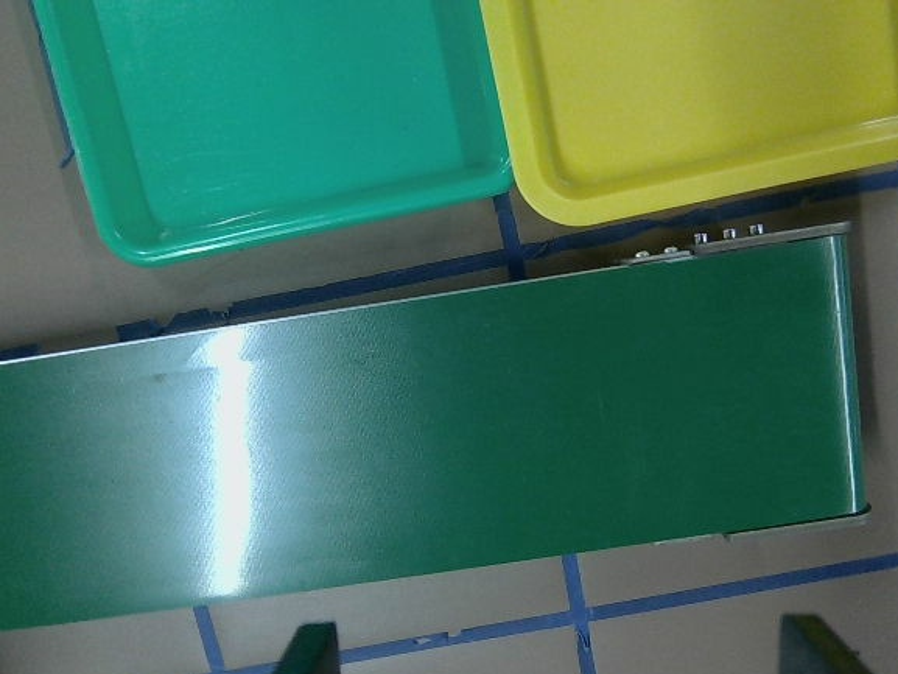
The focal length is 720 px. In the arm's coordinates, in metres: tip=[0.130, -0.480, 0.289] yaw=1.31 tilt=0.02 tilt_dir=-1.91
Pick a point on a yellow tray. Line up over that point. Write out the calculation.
Yellow tray: pixel (645, 105)
Where the gripper would land: (532, 435)
Offset right in the image ≈ 0.070 m
Offset up in the image ≈ 0.182 m
Image right, in the arm's axes = (cos(yaw), sin(yaw)) = (cos(1.31), sin(1.31)) = (0.258, 0.966)
Image up, in the arm's axes = (-sin(yaw), cos(yaw)) = (-0.966, 0.258)
Move = offset right * image right + offset up * image up = 0.070 * (0.258, 0.966) + 0.182 * (-0.966, 0.258) = (-0.158, 0.115) m
Target = tip + move = (0.130, -0.480) + (-0.158, 0.115) = (-0.028, -0.365) m
Distance to move = sqrt((-0.158)^2 + 0.115^2) = 0.195 m
Lined up to begin with (within 0.02 m)? 0.195 >= 0.02, so no
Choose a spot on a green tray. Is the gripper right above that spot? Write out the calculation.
Green tray: pixel (237, 123)
Where the gripper would land: (532, 435)
Offset right in the image ≈ -0.168 m
Offset up in the image ≈ 0.178 m
Image right, in the arm's axes = (cos(yaw), sin(yaw)) = (cos(1.31), sin(1.31)) = (0.258, 0.966)
Image up, in the arm's axes = (-sin(yaw), cos(yaw)) = (-0.966, 0.258)
Move = offset right * image right + offset up * image up = -0.168 * (0.258, 0.966) + 0.178 * (-0.966, 0.258) = (-0.215, -0.116) m
Target = tip + move = (0.130, -0.480) + (-0.215, -0.116) = (-0.085, -0.596) m
Distance to move = sqrt((-0.215)^2 + (-0.116)^2) = 0.244 m
Lined up (within 0.02 m)? 0.244 >= 0.02, so no
